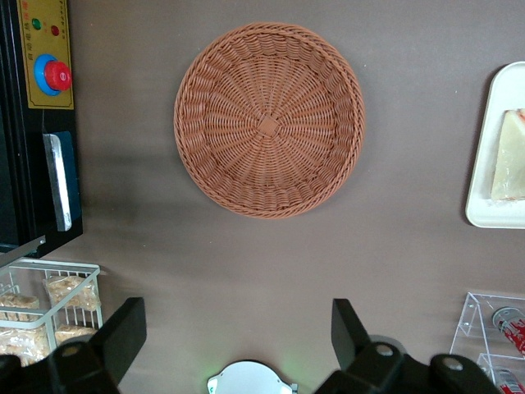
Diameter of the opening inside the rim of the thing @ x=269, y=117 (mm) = 275
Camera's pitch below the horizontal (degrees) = 72
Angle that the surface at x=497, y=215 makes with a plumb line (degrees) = 88
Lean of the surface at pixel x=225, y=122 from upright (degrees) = 88
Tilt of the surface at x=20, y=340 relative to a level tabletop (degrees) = 6
